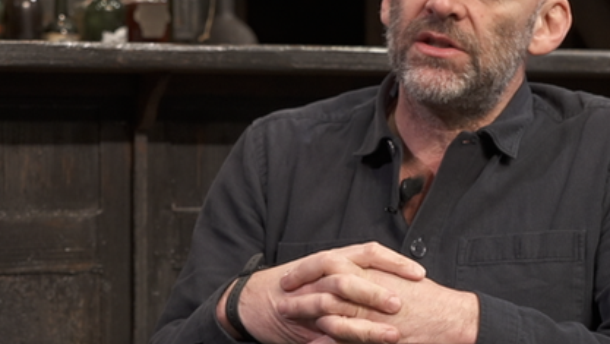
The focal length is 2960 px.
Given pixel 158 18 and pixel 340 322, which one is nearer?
pixel 340 322

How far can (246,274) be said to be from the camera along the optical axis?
359 centimetres

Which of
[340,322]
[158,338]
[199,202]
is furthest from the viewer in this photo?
[199,202]

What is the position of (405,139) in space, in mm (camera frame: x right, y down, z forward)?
(139, -44, 4083)

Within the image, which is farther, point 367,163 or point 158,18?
point 158,18

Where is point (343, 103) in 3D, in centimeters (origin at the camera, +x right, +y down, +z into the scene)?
(5, -10, 421)

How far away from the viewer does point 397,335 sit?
326cm

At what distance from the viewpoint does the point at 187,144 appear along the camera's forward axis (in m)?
6.24

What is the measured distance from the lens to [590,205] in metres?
3.74

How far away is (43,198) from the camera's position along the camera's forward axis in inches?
236

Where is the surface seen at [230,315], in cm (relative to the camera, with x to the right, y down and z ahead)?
(-9, 17, 353)

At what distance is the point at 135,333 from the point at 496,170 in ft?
7.74

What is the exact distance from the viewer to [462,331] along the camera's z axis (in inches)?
129

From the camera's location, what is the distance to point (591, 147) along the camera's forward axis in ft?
12.5

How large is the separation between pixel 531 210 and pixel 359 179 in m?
0.28

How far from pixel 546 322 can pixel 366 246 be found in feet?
0.74

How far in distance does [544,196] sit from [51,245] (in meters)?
2.37

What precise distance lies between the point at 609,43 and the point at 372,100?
183 inches

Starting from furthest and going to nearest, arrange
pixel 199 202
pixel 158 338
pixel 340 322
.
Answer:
pixel 199 202
pixel 158 338
pixel 340 322

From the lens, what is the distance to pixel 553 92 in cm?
407

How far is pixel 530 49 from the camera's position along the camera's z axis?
160 inches

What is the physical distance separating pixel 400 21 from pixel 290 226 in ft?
1.02
